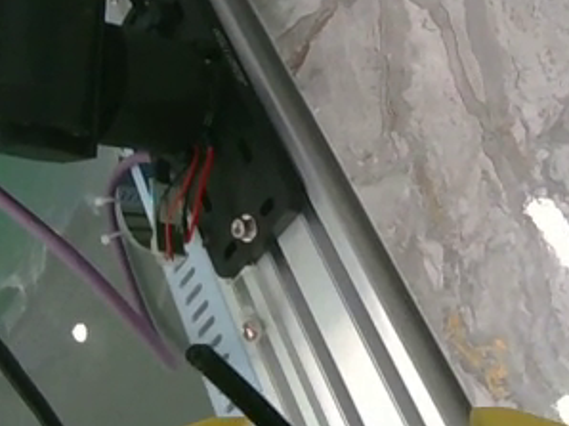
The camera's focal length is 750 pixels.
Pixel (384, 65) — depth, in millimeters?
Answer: 323 mm.
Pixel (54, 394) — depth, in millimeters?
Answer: 542 mm.
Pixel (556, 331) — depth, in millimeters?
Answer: 256 mm.
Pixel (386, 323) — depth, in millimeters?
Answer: 312 mm.
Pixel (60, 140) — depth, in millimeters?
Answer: 332 mm.
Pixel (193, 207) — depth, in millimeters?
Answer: 397 mm.
